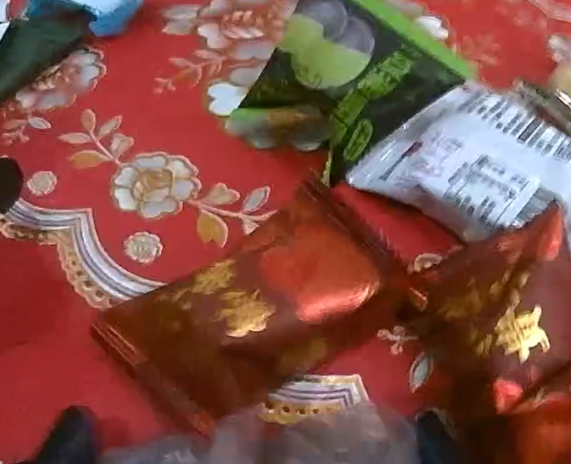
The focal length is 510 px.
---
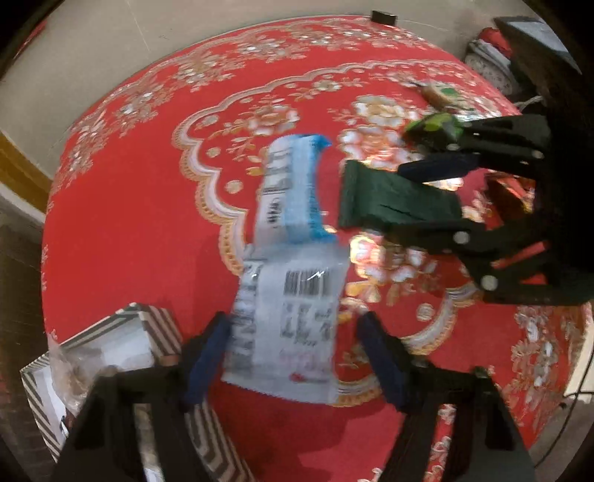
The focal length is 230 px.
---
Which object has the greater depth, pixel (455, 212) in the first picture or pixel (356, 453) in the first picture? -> pixel (455, 212) in the first picture
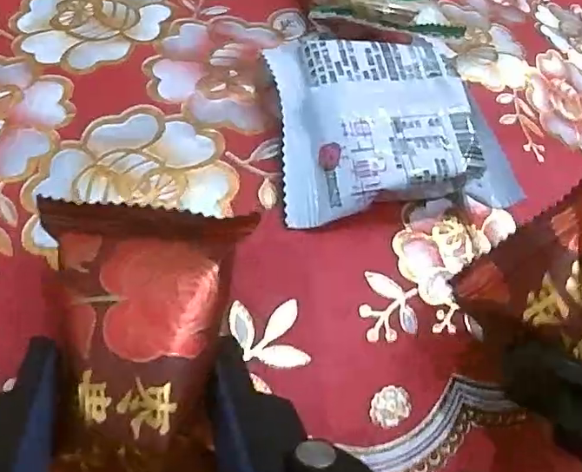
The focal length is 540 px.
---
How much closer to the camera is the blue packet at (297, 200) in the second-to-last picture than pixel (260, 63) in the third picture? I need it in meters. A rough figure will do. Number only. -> 0.06
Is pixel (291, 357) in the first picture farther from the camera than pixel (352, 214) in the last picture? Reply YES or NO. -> NO
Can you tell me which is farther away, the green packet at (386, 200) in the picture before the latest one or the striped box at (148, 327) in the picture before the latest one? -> green packet
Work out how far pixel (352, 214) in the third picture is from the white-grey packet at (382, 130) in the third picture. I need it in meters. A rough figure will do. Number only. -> 0.03
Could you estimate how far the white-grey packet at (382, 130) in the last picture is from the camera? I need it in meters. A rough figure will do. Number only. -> 0.16
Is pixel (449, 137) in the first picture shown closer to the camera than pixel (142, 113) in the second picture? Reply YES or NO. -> YES
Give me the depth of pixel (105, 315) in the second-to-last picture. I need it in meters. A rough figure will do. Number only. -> 0.13
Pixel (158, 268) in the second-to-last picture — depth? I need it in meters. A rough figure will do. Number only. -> 0.14
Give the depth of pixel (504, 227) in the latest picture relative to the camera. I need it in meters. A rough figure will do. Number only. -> 0.18
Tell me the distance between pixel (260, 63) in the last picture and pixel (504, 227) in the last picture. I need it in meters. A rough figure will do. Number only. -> 0.10
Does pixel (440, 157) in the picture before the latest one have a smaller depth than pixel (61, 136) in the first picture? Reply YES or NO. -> YES
